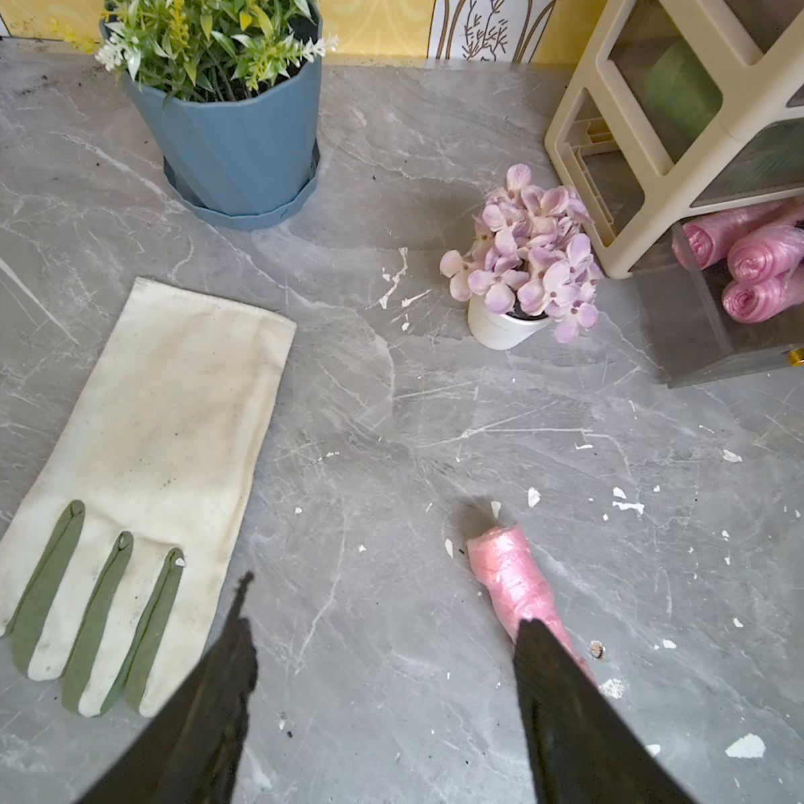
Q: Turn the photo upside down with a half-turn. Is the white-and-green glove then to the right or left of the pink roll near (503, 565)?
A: right
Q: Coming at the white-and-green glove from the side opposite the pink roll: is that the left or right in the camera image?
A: left
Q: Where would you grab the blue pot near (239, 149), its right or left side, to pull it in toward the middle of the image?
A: right
